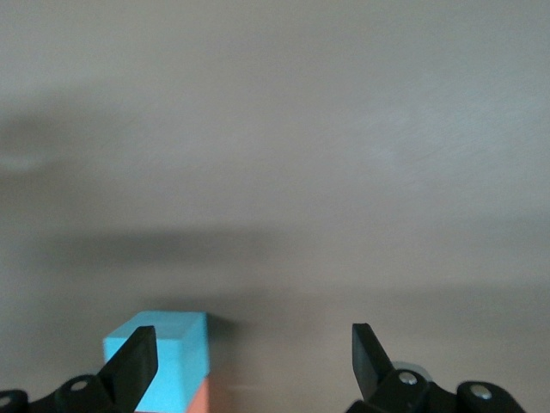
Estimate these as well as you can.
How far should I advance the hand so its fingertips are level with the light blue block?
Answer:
9cm
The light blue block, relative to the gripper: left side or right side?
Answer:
left
